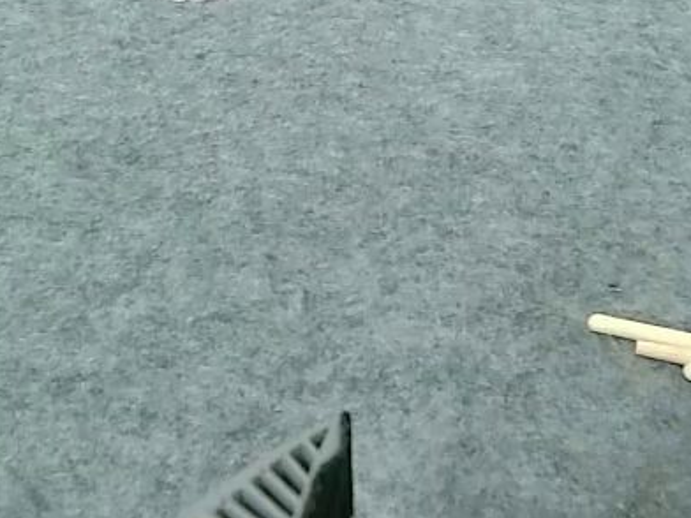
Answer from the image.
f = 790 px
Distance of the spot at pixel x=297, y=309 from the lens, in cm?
I'd say 21.9cm.
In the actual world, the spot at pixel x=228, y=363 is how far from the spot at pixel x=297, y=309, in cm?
The distance is about 2.4cm.
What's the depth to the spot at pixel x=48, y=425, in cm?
Around 20.4cm.
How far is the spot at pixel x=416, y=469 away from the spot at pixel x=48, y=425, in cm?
Around 9.2cm, point to point.
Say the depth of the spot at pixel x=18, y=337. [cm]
Somewhere near 22.1cm.
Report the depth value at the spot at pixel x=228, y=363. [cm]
The spot at pixel x=228, y=363 sits about 21.1cm away.
